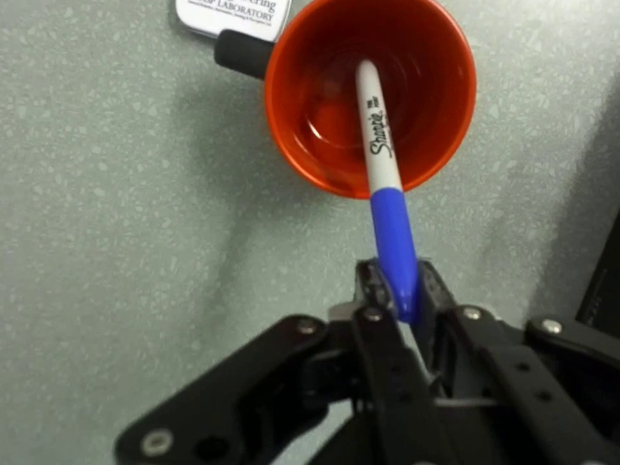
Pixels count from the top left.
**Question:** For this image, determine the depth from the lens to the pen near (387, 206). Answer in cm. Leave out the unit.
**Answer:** 17.3

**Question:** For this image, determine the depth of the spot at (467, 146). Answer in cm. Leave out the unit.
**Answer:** 29.1

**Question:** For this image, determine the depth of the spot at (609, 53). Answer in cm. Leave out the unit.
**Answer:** 27.4

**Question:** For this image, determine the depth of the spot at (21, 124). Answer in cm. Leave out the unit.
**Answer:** 28.9

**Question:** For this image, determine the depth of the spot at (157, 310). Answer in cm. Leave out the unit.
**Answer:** 32.4

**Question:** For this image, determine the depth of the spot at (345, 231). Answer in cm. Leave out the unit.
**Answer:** 30.8

